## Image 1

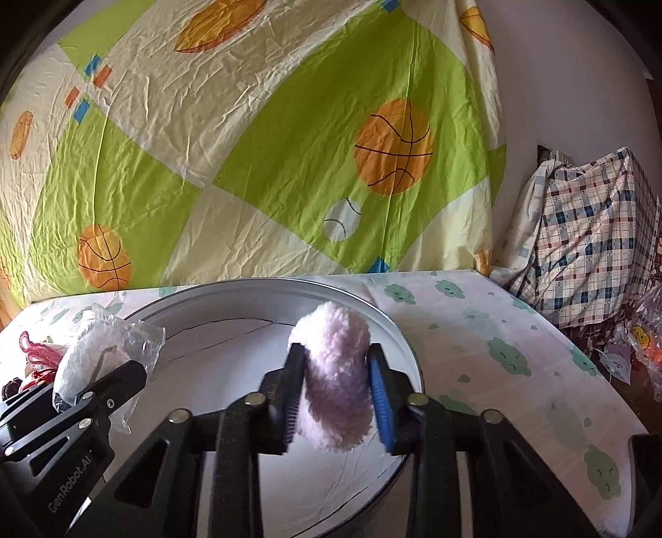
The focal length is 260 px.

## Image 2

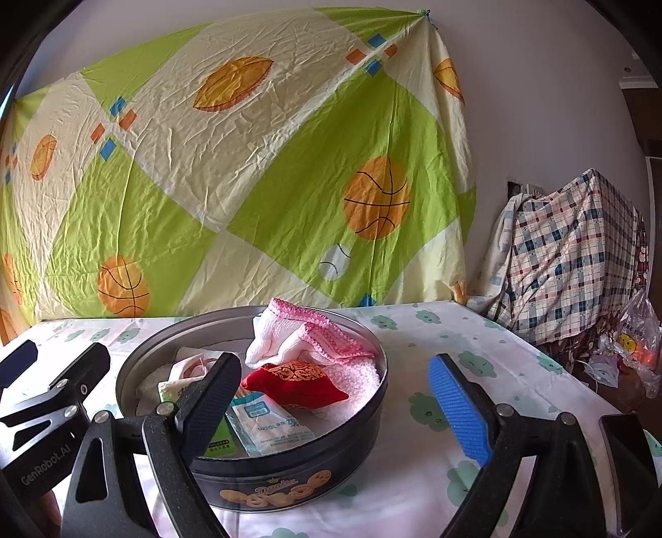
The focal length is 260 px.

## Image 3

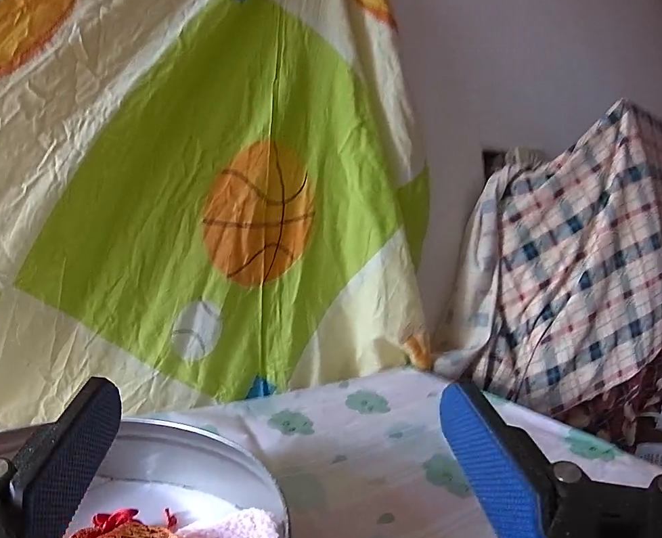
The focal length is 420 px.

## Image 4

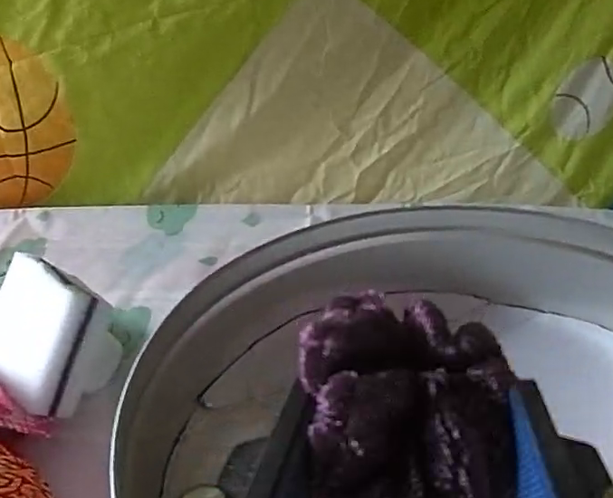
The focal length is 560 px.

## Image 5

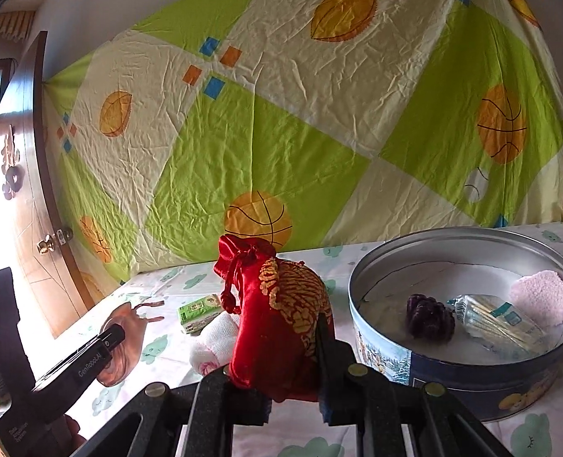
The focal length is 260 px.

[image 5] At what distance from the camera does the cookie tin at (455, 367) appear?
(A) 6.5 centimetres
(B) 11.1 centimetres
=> B
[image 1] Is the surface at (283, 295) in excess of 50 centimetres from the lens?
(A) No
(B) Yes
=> A
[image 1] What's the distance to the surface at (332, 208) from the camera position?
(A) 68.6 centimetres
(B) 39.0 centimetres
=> B
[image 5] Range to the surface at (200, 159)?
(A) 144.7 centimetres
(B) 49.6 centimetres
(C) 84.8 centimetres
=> B
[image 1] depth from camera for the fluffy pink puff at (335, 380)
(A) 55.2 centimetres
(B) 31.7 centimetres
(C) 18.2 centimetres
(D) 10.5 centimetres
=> D
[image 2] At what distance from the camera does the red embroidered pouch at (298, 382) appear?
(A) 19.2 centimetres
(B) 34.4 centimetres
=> A
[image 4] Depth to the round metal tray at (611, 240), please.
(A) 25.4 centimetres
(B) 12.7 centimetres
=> A
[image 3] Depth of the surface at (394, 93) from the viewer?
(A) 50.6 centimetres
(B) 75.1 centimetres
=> A
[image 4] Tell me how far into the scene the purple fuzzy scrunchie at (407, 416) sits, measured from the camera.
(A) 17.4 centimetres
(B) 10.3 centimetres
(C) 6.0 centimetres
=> B
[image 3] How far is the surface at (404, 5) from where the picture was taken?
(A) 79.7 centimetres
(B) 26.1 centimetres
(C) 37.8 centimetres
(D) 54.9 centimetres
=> D
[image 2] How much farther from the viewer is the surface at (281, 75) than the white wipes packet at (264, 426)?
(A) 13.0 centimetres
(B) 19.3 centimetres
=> B
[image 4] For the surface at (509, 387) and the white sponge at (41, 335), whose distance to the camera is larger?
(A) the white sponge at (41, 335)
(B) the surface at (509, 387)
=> A
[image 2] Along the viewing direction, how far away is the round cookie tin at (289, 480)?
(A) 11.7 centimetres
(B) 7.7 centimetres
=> A
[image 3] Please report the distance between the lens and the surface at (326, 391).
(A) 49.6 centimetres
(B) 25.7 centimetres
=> A
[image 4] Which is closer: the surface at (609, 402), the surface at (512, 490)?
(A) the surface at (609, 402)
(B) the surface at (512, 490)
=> B
